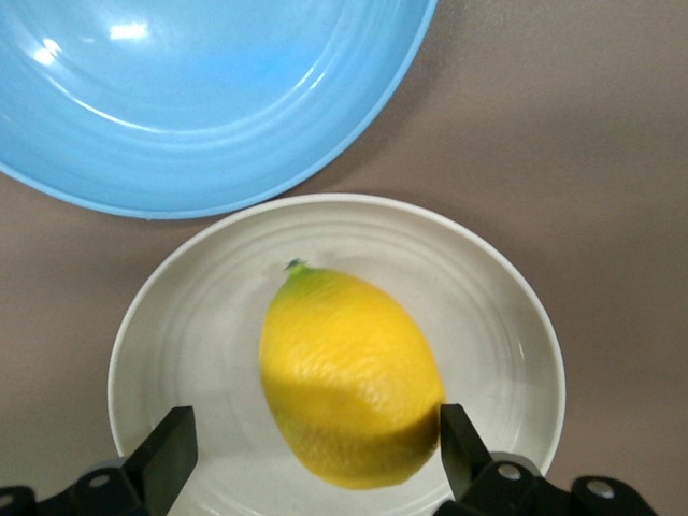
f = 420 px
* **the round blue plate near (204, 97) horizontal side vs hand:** left
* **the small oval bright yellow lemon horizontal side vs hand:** right
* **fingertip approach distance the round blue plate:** 0.8 centimeters
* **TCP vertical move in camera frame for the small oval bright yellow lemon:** up
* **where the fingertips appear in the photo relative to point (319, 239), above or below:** below
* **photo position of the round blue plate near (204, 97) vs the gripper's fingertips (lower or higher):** higher
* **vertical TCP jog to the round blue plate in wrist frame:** up 12.2 centimeters
